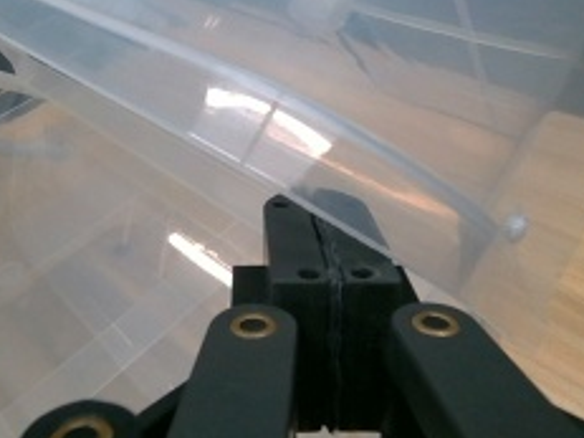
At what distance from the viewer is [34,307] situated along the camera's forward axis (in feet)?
1.215

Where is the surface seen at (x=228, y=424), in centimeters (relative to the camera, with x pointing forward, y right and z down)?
(5.4, -0.6, 2.0)

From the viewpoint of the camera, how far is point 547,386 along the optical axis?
32.3cm

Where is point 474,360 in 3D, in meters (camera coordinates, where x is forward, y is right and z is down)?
(0.064, 0.020, 0.016)

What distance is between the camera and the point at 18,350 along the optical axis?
0.349 m

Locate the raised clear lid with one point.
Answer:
(261,56)

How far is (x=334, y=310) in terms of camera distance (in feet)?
0.266

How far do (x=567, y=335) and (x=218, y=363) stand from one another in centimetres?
33.6

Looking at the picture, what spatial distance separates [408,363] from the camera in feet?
0.215

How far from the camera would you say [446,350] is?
6.6cm

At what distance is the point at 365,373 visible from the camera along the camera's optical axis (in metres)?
0.080

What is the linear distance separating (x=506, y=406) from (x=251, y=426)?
25 millimetres

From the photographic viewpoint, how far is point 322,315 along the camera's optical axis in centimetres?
8.0

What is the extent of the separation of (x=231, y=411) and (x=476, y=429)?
0.077 ft
